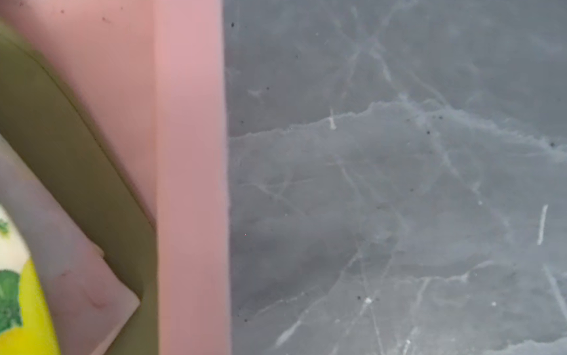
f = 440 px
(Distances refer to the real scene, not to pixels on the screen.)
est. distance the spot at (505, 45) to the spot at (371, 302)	88 mm
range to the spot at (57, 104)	140 mm
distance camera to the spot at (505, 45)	160 mm
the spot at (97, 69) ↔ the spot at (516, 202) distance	144 mm
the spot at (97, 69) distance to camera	147 mm
